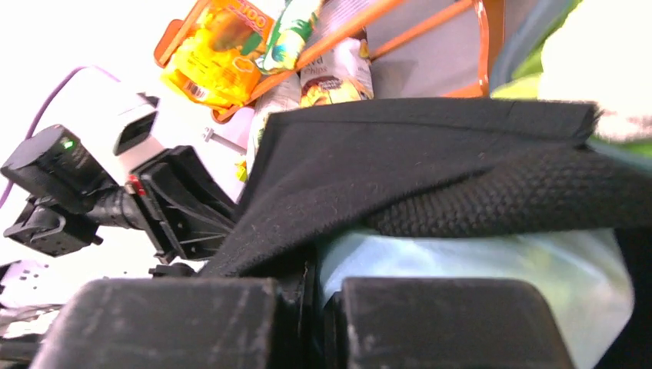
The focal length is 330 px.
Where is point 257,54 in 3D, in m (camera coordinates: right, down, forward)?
(-0.118, -0.219, 0.555)

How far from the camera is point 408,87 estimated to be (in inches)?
20.17

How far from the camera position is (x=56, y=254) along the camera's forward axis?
37.0cm

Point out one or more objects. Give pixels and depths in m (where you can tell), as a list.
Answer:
- light-blue plastic bag (461, 269)
- coarse webbing strap (500, 203): 0.074 m

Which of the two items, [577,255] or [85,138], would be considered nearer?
[577,255]

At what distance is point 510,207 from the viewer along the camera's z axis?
0.073m

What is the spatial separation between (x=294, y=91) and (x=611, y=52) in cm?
48.7

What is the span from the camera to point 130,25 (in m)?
0.678

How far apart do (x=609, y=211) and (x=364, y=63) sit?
0.520 m

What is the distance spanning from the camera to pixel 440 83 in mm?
464

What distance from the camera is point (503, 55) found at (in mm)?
303

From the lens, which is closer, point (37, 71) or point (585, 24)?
point (585, 24)

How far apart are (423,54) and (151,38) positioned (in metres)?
0.567

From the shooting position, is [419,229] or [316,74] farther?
[316,74]

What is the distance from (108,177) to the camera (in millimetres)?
327

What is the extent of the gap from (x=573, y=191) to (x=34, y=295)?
66.2 cm

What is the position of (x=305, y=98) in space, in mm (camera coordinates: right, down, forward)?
(-36, -143, 543)

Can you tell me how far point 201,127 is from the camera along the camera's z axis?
809 millimetres
